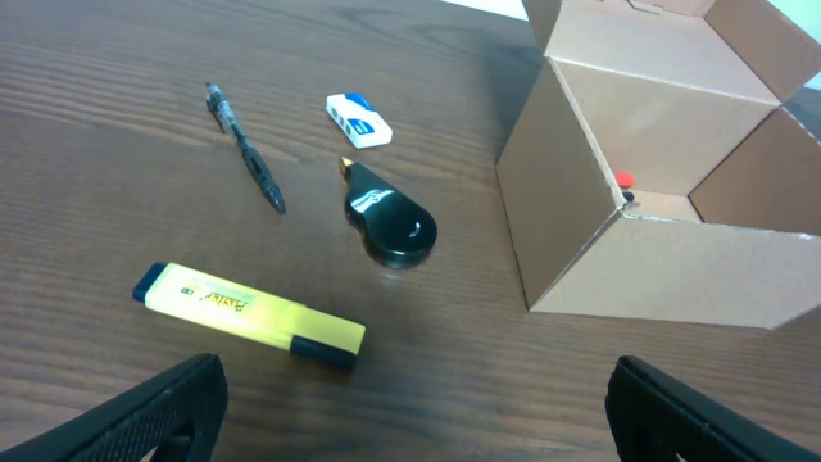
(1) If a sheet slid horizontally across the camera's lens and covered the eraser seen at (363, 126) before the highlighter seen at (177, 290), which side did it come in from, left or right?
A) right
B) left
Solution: A) right
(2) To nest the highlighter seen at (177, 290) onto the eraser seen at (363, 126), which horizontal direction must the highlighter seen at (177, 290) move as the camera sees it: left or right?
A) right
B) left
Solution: A) right
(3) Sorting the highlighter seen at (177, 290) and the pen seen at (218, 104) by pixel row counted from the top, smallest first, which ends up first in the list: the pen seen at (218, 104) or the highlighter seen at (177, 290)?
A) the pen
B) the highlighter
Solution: A) the pen
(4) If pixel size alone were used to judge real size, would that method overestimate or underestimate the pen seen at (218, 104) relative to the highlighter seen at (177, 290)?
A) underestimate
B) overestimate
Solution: A) underestimate
